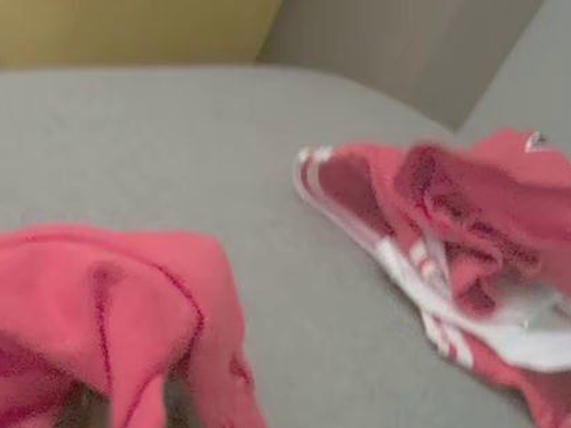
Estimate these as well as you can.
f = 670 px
Prompt: Which one is farther, camera-wise: the surface at (541, 38) or the surface at (421, 241)? Reply in plain English.
Response: The surface at (541, 38) is the more distant one.

Prompt: Which one is closer to the lens, the surface at (540, 386) or the surface at (318, 100), in this image? Reply in plain English.
Response: Pretty sure it's the surface at (540, 386).

Prompt: depth of the surface at (208, 186)
(Unit: inches) Reply in plain English.
Response: About 13.0 inches from the camera.

Prompt: How far is the surface at (314, 14) from where the picture was taken (inches)? Reply in plain English.
Response: The depth is 30.5 inches.

Prompt: For this image, determine the depth of the surface at (463, 10). (Unit: inches) Reply in plain English.
Response: Roughly 28.5 inches.

Prompt: What's the 3D distance the surface at (421, 241) to the surface at (314, 14) (inches)? Reply in plain English.
Response: Straight line: 19.8 inches.

